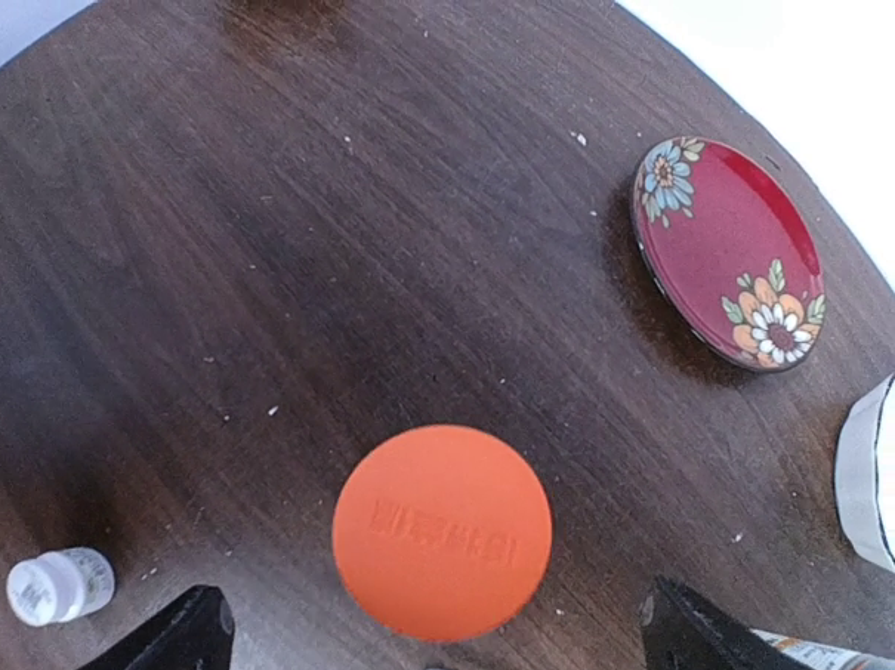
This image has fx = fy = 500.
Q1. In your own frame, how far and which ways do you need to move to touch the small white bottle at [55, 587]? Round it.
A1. The fingertips will meet the small white bottle at [55, 587] after a gripper-frame move of 6 inches to the left, 2 inches down and 1 inch forward.

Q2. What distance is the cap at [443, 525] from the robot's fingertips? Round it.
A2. The gap from the gripper tips to the cap at [443, 525] is around 1 inch.

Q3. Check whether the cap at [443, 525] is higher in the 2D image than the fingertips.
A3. Yes.

